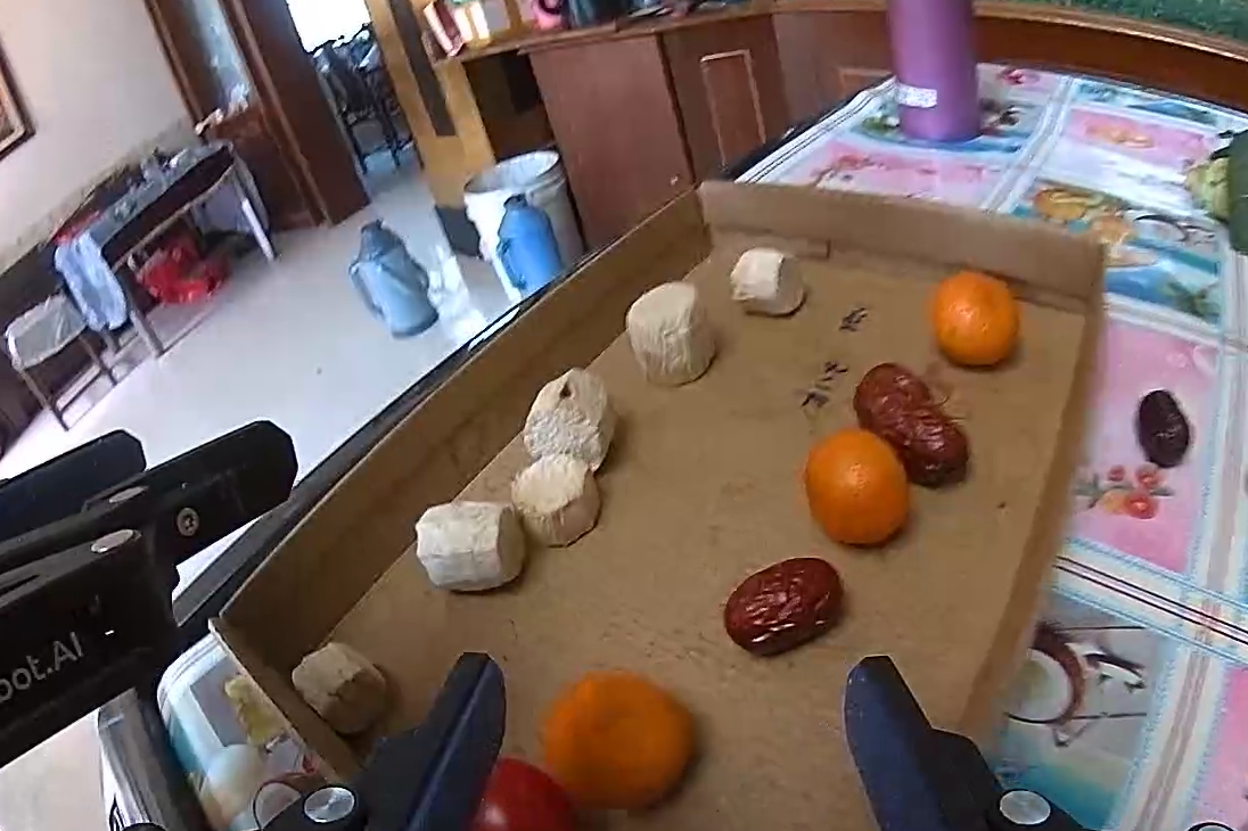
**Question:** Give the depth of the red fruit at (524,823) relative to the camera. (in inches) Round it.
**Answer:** 5 in

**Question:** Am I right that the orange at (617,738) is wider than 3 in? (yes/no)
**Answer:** no

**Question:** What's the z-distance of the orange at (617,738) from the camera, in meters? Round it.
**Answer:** 0.15 m

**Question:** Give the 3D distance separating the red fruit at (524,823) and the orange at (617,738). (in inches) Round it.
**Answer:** 1 in

